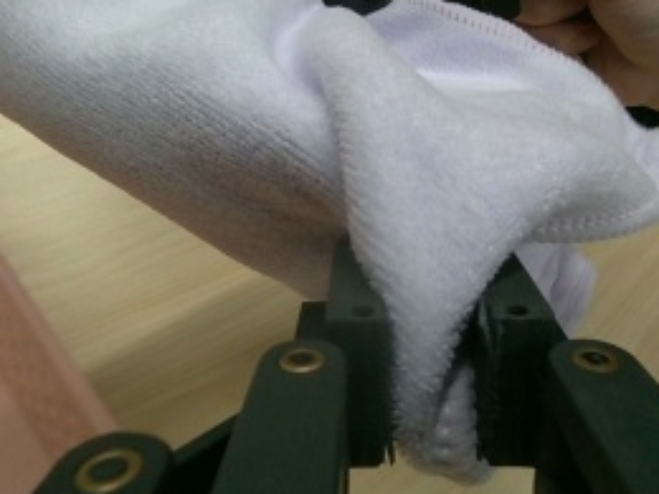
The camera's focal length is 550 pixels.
1. the depth at pixel [102, 84]? Answer in mm.
95 millimeters.
2. the depth at pixel [447, 259]? Answer in mm.
86 millimeters.
3. the depth at pixel [416, 475]? Answer in mm.
282 millimeters.
4. the depth at pixel [444, 467]? Answer in mm.
89 millimeters.
5. the depth at pixel [533, 186]? Answer in mm.
90 millimeters.
6. the depth at pixel [13, 343]? Answer in mm.
232 millimeters.
7. Let me know the depth of pixel [460, 492]. Answer in mm.
279 millimeters.
